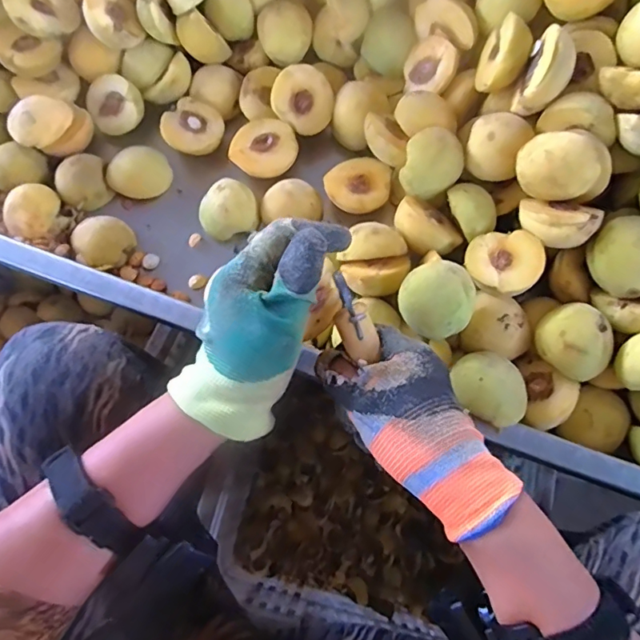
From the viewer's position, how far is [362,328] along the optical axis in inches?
12.72

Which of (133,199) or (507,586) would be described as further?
(133,199)

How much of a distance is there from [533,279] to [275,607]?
0.451m

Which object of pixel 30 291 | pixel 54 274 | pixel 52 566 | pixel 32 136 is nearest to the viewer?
pixel 52 566

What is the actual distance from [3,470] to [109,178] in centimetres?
28.9

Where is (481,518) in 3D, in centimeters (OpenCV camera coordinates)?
(8.4, 10.4, 25.9)

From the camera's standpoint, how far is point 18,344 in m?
0.355

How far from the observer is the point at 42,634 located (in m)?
0.293

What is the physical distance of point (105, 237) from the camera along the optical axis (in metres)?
0.465

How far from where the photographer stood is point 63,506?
0.290 meters

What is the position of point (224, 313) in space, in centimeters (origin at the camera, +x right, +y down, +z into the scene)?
(-5.9, -0.4, 30.6)

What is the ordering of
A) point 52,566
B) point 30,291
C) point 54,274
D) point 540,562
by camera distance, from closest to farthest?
point 540,562, point 52,566, point 54,274, point 30,291

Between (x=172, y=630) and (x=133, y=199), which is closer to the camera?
(x=172, y=630)

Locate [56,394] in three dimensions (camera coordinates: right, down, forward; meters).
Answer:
(-0.179, 0.051, 0.336)

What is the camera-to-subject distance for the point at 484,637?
294mm

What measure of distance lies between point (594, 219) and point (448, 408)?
225 mm

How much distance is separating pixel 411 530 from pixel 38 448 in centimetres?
50.5

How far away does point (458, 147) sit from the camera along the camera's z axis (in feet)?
1.432

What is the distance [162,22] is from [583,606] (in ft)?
1.888

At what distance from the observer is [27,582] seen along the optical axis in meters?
0.283

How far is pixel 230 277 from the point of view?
0.995ft

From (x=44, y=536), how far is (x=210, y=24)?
0.489 metres

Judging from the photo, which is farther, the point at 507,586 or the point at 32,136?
the point at 32,136
